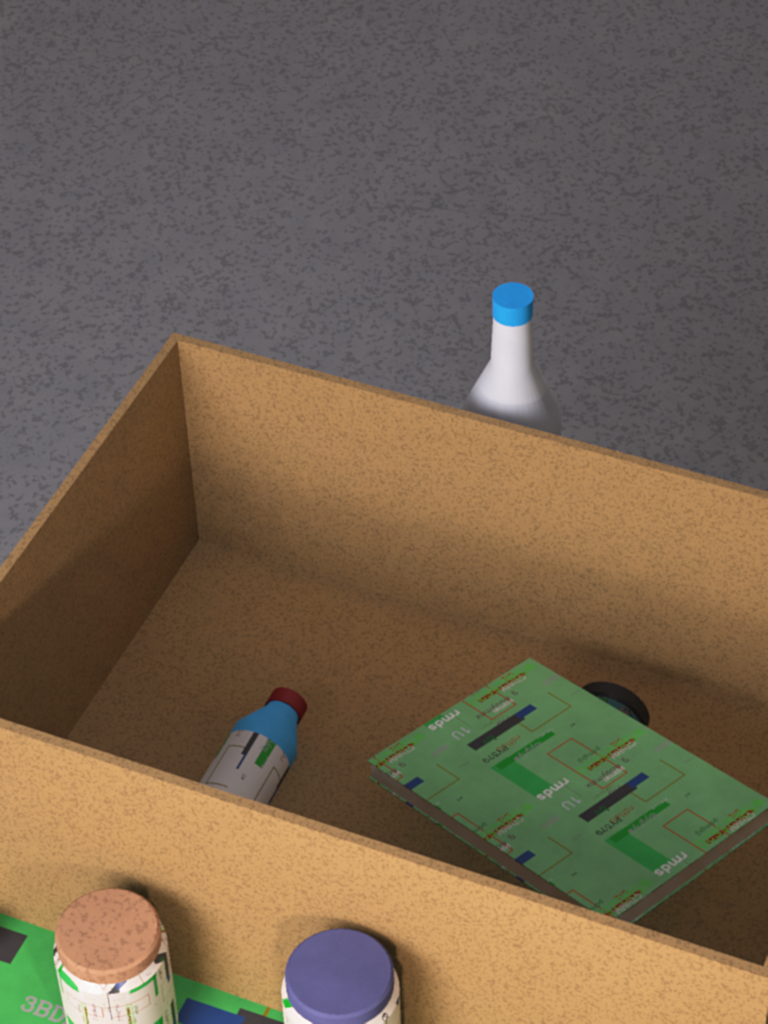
Would you say the jar @ (114, 961) sits under 4 feet away from the camera?
No
Guess how far the point at (329, 591) is from the lens. In feet, please. Number only.
7
the depth at the point at (143, 357), in feet? Number only.
11
Would the point at (27, 543) be more than 3 feet from the camera in this shot?
Yes
Please determine how far apart the jar @ (114, 961) and the point at (27, 543) are. In feet, please. Number only.
1
How far is the point at (315, 800) from where the picture was taken, in feet? Number only.
6
